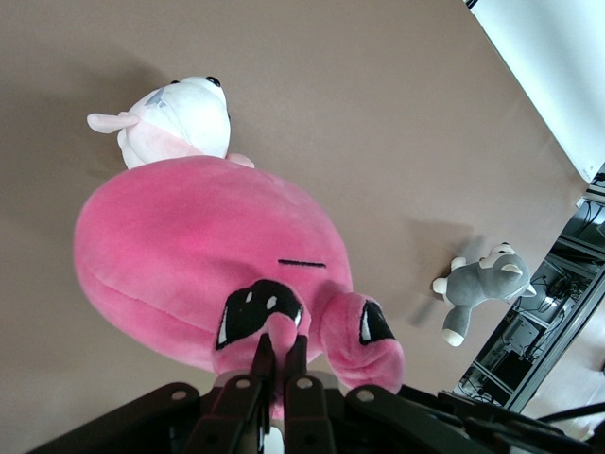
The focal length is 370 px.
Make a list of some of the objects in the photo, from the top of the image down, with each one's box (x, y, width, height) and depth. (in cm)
white plush toy: [87, 77, 166, 91]; 35.3 cm
gray plush toy: [433, 243, 103, 103]; 82.5 cm

